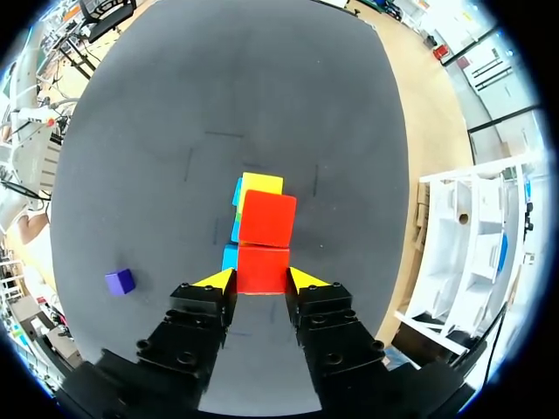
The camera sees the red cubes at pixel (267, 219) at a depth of 10.2 cm.
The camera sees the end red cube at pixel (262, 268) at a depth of 10.0 cm.
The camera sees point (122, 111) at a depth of 20.1 cm.
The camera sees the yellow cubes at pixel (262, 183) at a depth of 13.4 cm.
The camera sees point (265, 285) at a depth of 10.0 cm.
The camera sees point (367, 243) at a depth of 23.6 cm.
